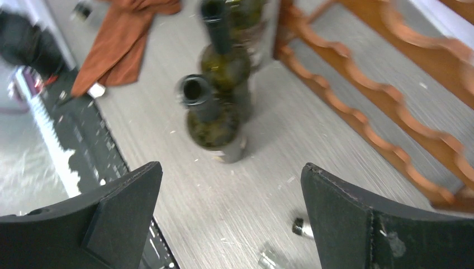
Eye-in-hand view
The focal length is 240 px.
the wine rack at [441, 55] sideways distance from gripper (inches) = 8.2 right
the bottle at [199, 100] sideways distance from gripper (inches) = 1.0 left
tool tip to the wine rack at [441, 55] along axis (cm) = 12.9
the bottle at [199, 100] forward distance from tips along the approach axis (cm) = 7.4
